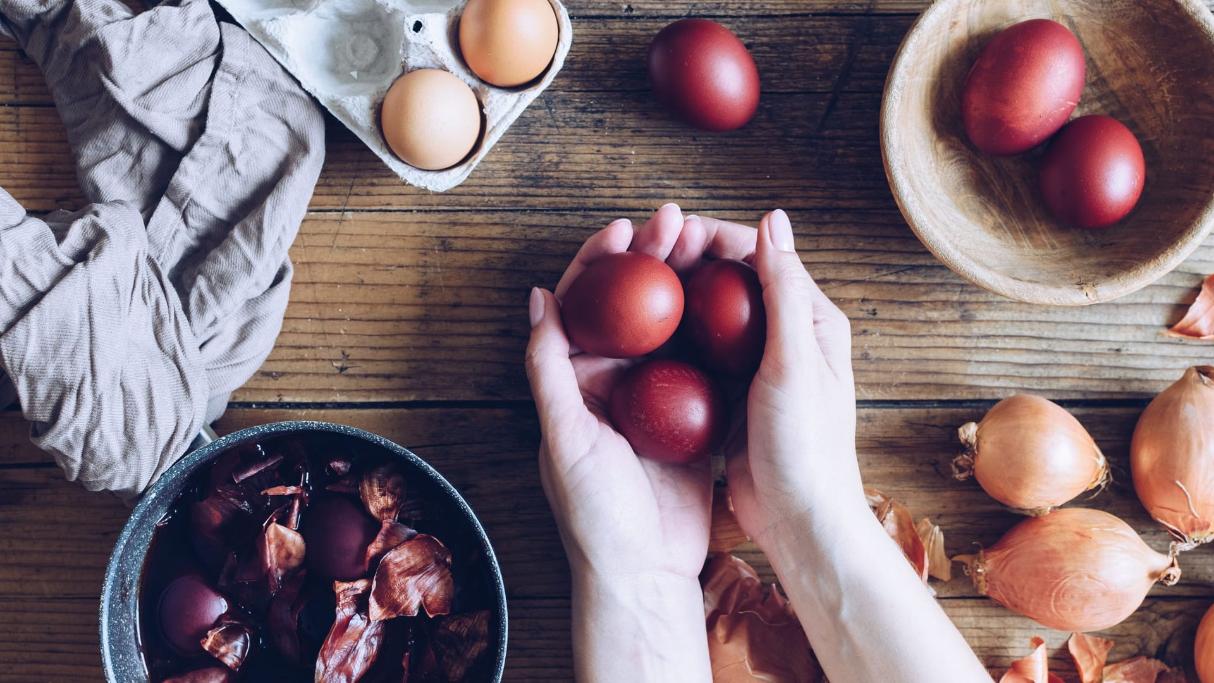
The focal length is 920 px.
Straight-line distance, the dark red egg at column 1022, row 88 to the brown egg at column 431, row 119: 25cm.
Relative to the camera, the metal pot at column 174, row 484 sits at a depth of 36cm.
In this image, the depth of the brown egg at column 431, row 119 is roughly 39cm.
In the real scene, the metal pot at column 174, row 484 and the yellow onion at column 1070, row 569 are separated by 38cm, point to point.
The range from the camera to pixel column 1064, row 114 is 40cm.
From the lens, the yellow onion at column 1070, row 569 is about 41cm away.
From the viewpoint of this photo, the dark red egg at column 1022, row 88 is 39cm away.
